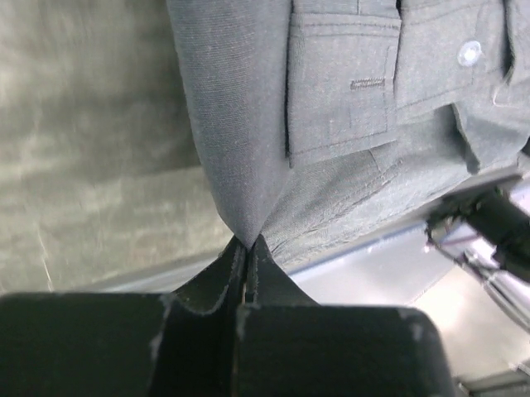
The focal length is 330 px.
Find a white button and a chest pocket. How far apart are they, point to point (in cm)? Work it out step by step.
White button: pixel (469, 53), depth ≈ 16.3 cm
Chest pocket: pixel (343, 54), depth ≈ 12.5 cm
Difference across the image ≈ 7.6 cm
Depth difference = 16.3 - 12.5 = 3.8 cm
Distance = √(difference across the image² + depth difference²) = √(7.6² + 3.8²) = 8.5 cm
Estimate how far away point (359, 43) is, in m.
0.126
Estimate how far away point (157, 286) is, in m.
0.232
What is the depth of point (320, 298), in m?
0.445
